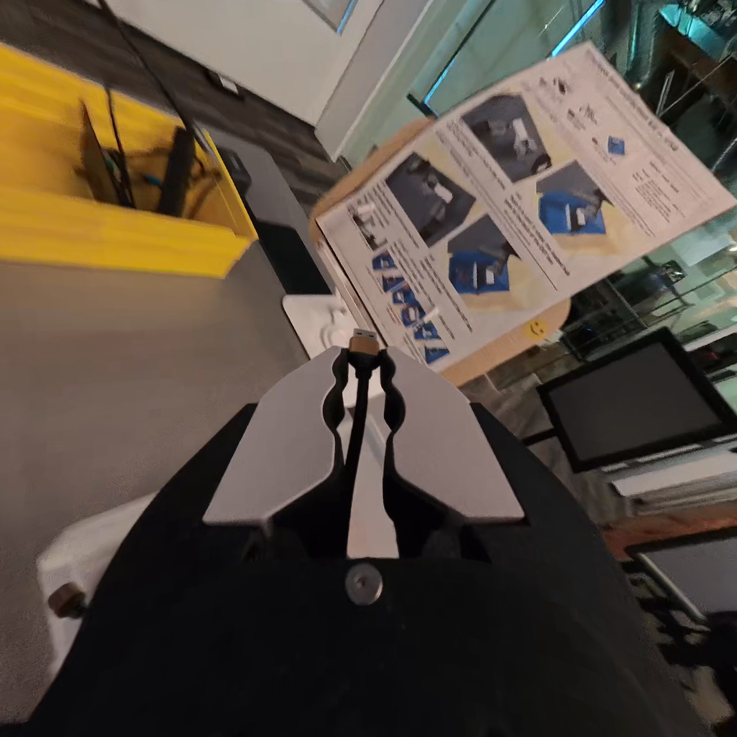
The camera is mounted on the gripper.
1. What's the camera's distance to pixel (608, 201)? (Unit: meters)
That's 0.356 m.
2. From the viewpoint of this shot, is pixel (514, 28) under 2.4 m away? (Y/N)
N
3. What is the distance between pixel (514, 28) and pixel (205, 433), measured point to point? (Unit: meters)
Roughly 5.251 m in a straight line.
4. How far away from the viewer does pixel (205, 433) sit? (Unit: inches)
13.9 in from the camera.
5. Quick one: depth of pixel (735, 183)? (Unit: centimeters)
The camera is 401.4 cm from pixel (735, 183).
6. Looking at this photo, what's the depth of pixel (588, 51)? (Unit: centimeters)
About 40.3 cm from the camera.
